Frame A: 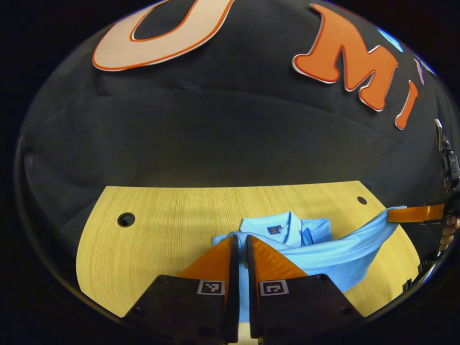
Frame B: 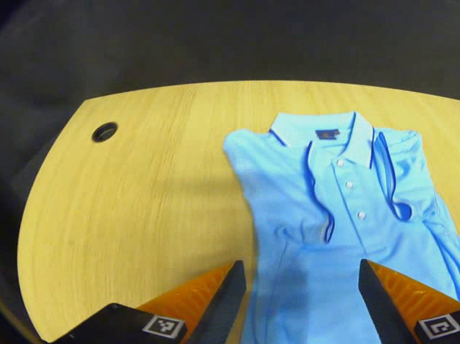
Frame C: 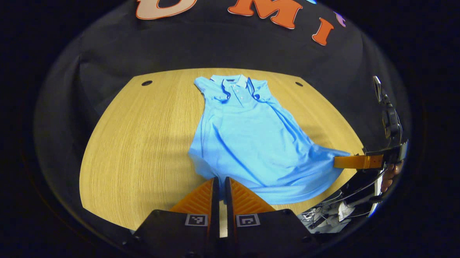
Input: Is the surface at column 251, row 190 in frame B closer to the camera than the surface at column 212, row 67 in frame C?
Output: Yep.
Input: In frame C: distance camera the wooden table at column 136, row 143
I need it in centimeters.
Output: 26.4 centimeters.
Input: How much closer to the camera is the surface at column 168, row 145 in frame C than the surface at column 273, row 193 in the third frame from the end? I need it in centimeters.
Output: 22.2 centimeters.
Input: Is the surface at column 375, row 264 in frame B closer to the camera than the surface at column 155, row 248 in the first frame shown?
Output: Yep.
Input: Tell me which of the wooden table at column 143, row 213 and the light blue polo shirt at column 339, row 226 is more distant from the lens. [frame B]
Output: The wooden table.
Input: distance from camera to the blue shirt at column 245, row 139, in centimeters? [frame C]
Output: 31.1 centimeters.
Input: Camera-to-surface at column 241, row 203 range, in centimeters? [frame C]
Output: 8.9 centimeters.
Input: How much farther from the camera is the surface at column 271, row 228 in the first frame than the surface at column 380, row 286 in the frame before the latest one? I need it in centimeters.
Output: 27.8 centimeters.
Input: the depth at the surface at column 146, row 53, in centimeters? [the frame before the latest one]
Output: 39.8 centimeters.
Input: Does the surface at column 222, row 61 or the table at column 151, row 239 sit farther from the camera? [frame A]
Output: The table at column 151, row 239.
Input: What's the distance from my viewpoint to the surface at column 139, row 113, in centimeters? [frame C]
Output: 34.0 centimeters.
